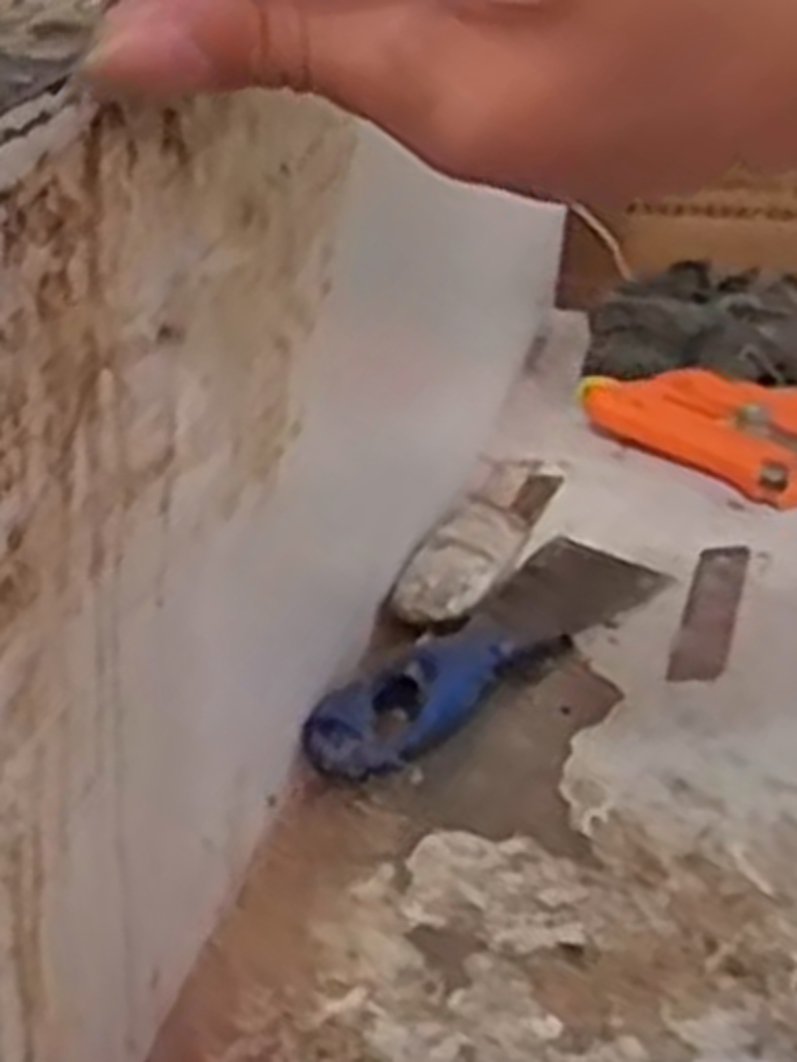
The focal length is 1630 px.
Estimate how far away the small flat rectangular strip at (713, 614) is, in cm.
58.8
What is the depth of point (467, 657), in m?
0.547
